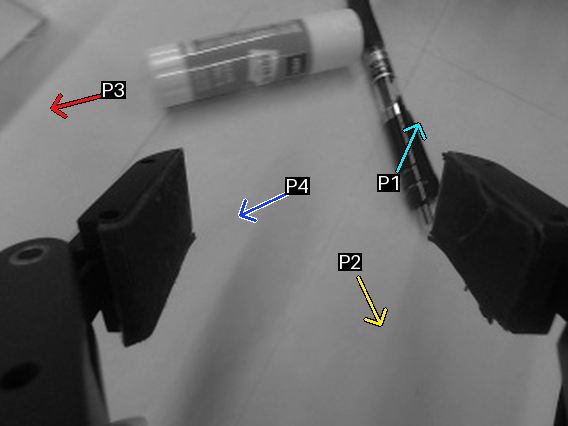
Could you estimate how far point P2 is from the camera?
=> 15.6 centimetres.
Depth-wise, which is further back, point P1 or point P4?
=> Point P1.
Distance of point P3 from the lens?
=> 17.3 centimetres.
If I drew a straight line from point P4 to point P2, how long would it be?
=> 7.3 centimetres.
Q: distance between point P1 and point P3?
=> 17.2 centimetres.
